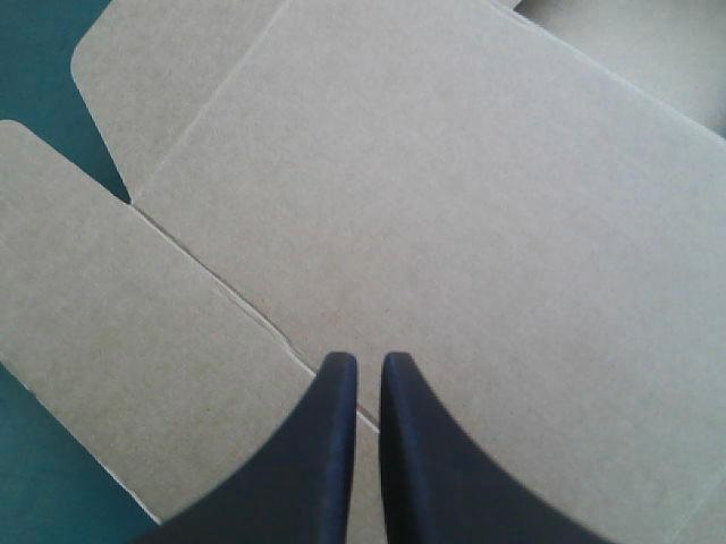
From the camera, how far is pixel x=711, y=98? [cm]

about 32.3 centimeters

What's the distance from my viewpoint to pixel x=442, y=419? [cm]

about 9.1 centimeters

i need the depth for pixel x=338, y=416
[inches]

about 3.6 inches

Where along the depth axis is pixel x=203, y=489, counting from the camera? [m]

about 0.202 meters

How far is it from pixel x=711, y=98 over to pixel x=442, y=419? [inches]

about 12.5 inches

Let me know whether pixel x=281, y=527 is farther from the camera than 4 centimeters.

yes

